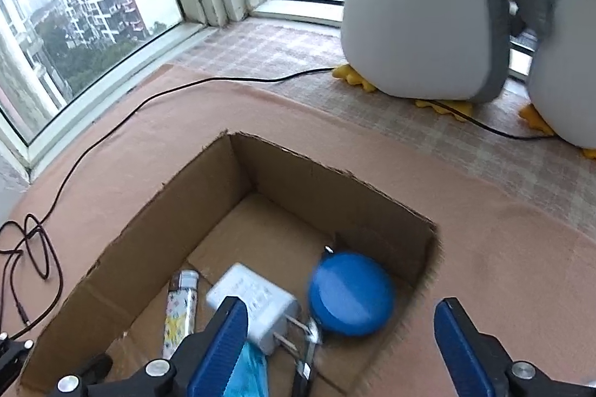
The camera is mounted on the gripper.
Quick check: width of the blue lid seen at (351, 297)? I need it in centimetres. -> Just about 4.8 cm.
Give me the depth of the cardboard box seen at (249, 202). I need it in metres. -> Looks like 0.258 m.
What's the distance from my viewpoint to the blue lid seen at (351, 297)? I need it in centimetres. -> The blue lid seen at (351, 297) sits about 18.3 cm away.
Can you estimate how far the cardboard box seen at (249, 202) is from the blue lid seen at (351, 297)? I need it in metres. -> Roughly 0.122 m.
